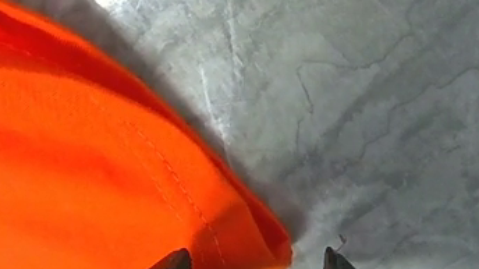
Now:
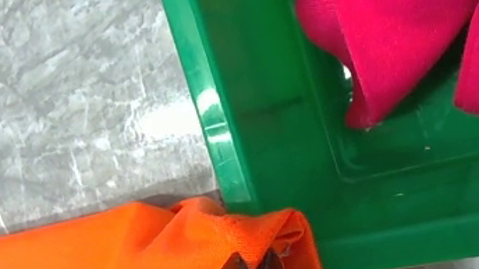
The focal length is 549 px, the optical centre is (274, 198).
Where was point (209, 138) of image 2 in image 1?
out of view
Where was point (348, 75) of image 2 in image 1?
out of view
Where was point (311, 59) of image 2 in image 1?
out of view
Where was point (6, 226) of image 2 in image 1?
out of view
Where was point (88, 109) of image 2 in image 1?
out of view
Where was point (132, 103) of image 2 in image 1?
out of view
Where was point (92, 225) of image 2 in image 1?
out of view
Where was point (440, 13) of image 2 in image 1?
out of view
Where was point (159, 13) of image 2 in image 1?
out of view
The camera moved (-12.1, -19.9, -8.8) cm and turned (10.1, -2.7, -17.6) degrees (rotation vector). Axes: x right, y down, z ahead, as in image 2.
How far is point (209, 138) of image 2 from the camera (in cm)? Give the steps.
In image 1: out of view, so can't triangulate
Estimated depth ≈ 15.6 cm
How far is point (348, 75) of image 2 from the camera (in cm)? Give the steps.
In image 1: out of view, so can't triangulate
Estimated depth ≈ 19.4 cm
